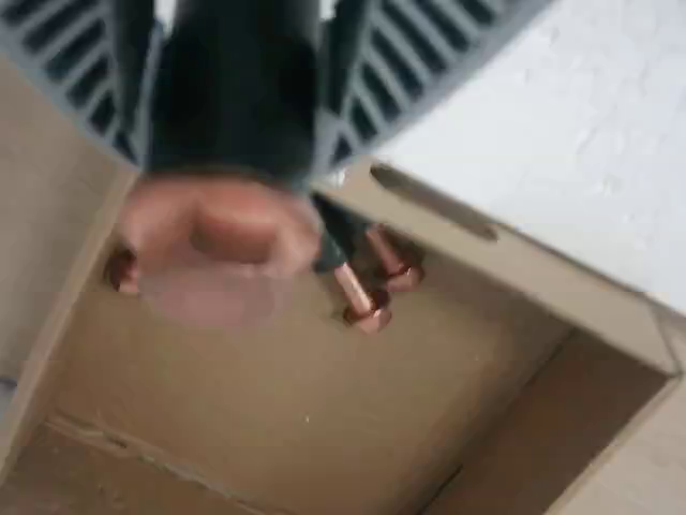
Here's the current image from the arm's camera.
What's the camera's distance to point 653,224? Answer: 0.245 meters.
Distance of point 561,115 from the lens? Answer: About 0.232 meters from the camera.
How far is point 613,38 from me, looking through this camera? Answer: 0.220 meters.
